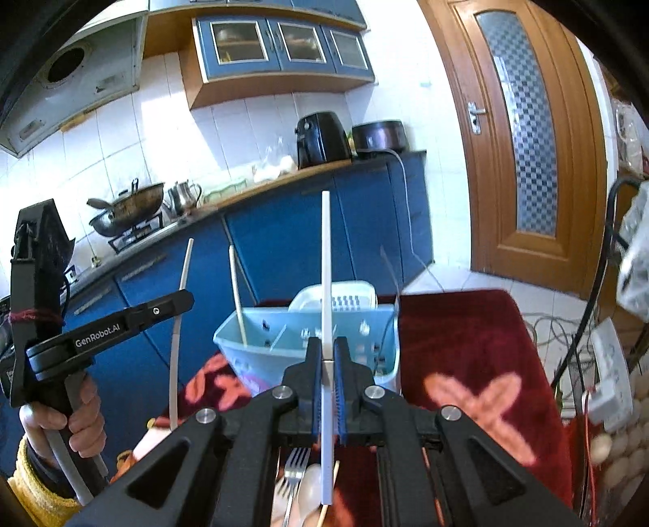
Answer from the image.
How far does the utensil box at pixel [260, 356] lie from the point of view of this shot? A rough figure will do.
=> 0.22 meters
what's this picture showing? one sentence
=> A gripper holds an upright pale stick in front of a light blue basket on a dark red floral cloth, in a kitchen with blue cabinets and a wooden door.
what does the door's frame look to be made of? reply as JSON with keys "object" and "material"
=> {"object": "door frame", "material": "wood"}
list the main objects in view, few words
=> gripper, chopsticks, fork, spoon, basket, wok, kettle, cabinets, door, power strip
